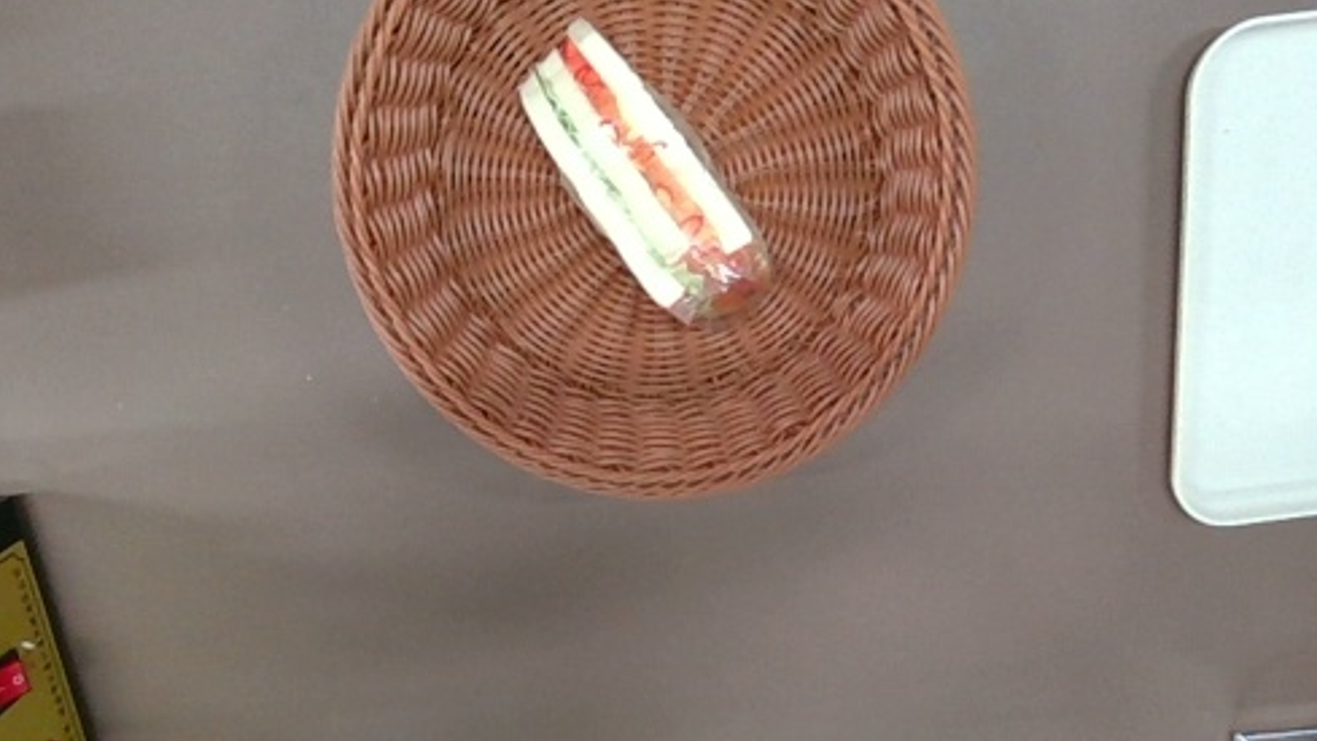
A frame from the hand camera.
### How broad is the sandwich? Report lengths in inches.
About 2.0 inches.

